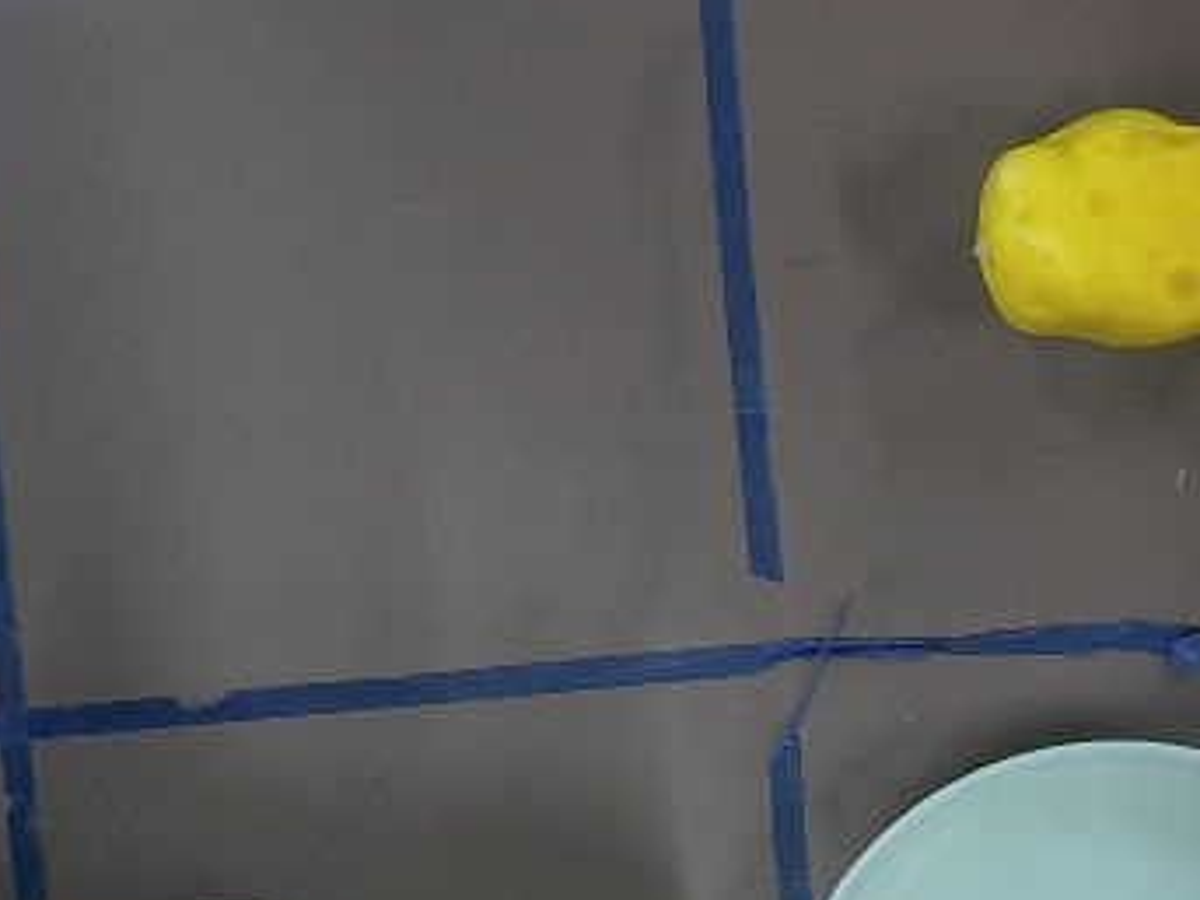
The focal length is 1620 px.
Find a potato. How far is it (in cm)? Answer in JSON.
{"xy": [1138, 229], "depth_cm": 43.3}
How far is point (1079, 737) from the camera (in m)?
0.498
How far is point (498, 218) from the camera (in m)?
0.498
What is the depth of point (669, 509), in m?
0.500
